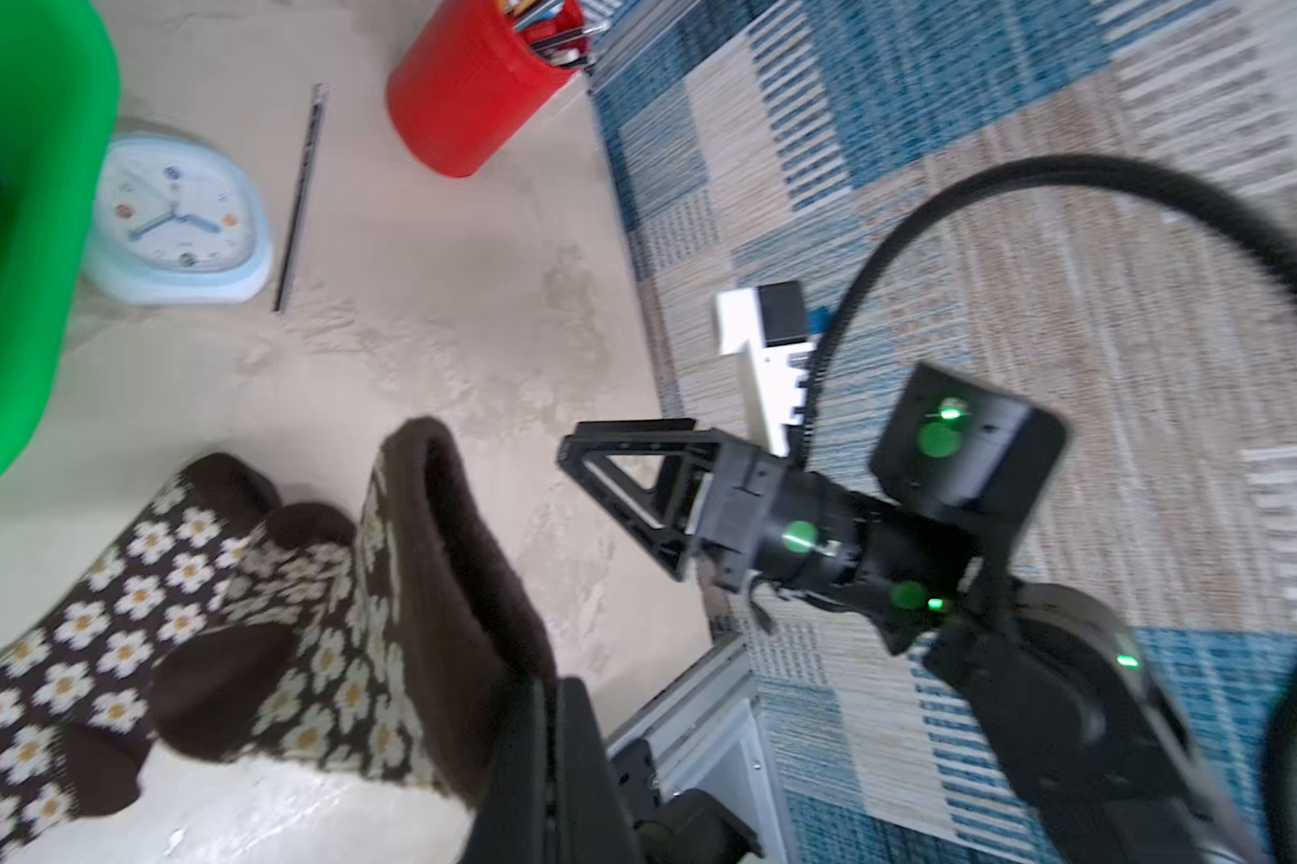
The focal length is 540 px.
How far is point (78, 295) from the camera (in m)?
0.307
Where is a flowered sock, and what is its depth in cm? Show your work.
Position in the image: (24, 751)
Edges: (8, 648), (133, 799)
Apparent span = √((133 - 8)² + (799 - 648)²) = 196 px
True span ≈ 9.3 cm
Distance = focal length · true span / apparent span = 540 · 9.3 / 196 = 25.6 cm
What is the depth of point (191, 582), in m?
0.316
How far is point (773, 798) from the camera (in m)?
0.652
